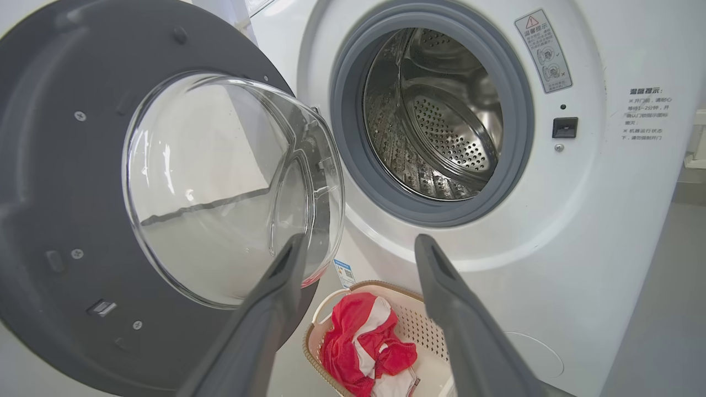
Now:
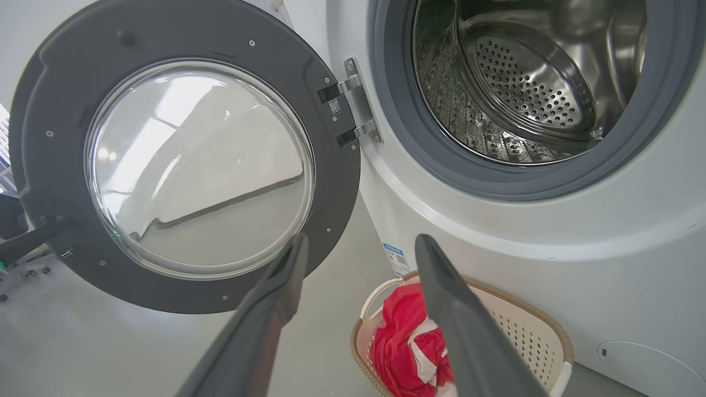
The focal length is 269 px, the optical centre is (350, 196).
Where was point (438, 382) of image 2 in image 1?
[376, 375]
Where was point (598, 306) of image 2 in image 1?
[490, 305]
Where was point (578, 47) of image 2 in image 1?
[486, 113]
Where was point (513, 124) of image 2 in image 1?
[441, 165]
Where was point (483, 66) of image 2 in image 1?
[419, 117]
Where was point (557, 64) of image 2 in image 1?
[471, 123]
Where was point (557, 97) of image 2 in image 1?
[472, 148]
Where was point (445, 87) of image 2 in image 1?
[389, 132]
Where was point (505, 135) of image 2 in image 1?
[435, 174]
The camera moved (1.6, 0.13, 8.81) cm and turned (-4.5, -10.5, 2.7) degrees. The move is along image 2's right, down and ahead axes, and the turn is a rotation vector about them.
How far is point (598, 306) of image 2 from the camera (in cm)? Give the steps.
In image 1: (490, 305)
Lens distortion: too large to triangulate
Depth ≈ 29.5 cm
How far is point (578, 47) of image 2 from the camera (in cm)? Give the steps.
In image 1: (486, 113)
Lens distortion: too large to triangulate
Depth ≈ 42.6 cm
